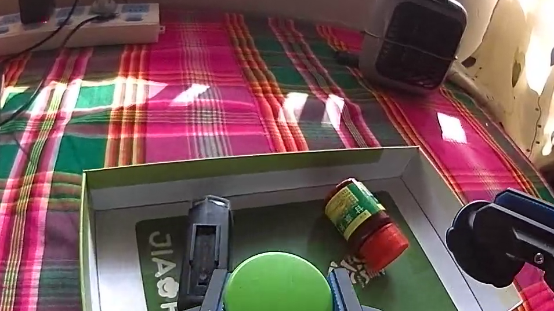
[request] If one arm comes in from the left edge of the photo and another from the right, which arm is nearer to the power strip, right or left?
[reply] left
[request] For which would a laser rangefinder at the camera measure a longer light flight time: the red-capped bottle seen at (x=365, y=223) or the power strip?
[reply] the power strip
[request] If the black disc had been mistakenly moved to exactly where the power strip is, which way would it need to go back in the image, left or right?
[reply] right
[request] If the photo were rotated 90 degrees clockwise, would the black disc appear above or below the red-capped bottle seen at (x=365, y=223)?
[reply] below
